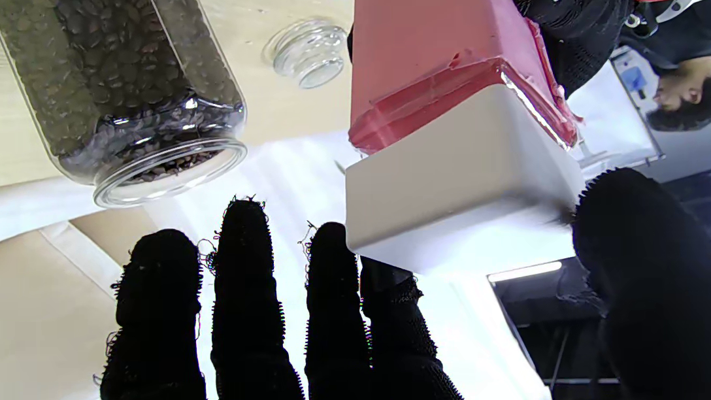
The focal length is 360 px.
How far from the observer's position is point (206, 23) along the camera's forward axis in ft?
0.747

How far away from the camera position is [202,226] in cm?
57.8

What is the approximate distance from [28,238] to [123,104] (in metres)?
0.378

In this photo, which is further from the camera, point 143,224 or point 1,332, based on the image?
point 143,224

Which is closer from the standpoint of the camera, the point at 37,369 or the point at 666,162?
the point at 37,369

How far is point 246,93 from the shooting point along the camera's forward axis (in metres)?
0.490

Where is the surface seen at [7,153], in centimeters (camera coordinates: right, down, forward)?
(-36.9, -4.9, 36.0)

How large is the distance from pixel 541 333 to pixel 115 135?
4679 millimetres

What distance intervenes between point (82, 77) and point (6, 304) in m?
0.361

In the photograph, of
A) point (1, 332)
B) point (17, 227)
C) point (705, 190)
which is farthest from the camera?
point (705, 190)

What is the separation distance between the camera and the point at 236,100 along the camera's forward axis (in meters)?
0.224

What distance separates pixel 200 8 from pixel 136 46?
2.58 inches

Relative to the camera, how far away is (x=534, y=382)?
1180 millimetres

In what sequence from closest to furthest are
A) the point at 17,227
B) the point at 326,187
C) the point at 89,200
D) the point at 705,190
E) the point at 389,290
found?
1. the point at 389,290
2. the point at 17,227
3. the point at 89,200
4. the point at 326,187
5. the point at 705,190

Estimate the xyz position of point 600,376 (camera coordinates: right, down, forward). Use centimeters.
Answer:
(214.5, 154.6, 318.7)

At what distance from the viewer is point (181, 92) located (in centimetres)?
19.0

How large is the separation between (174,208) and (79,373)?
0.825 feet

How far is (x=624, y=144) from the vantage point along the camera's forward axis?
3.578 meters

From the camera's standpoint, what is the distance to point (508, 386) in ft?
3.431

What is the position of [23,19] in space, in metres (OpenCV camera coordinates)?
(-0.177, -0.097, 0.181)

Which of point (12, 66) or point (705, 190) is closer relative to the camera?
point (12, 66)

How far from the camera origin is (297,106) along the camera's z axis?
644 millimetres

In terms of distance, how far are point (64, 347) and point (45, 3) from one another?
1.253 feet
